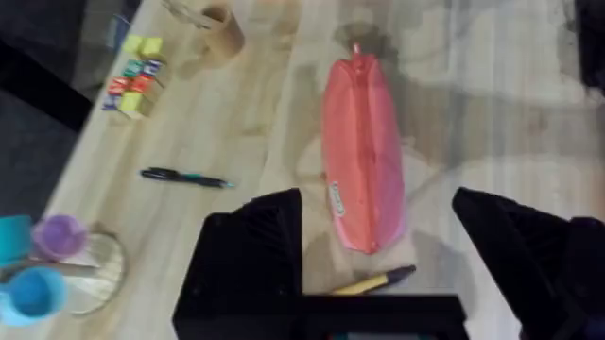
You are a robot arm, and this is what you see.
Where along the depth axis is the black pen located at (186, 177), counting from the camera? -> 18.7 inches
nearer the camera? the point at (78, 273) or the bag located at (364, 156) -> the bag located at (364, 156)
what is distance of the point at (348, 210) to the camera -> 13.8 inches
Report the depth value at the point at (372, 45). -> 19.8 inches
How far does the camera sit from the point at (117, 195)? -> 19.5 inches
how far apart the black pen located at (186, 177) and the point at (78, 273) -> 7.0 inches
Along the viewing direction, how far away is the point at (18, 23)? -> 82.5 inches
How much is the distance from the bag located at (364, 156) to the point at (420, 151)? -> 4.7 inches
